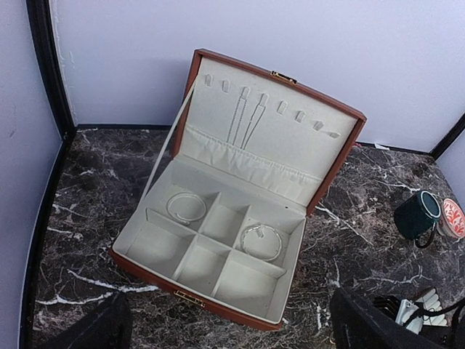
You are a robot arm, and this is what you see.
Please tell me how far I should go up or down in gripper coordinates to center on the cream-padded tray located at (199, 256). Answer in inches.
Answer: down by 6.4 inches
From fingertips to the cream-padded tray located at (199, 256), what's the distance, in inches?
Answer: around 10.6 inches
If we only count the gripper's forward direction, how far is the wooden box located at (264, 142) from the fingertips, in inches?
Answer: around 10.6 inches
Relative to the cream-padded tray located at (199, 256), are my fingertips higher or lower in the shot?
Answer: lower
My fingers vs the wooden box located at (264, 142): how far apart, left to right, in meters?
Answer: right by 0.048 meters
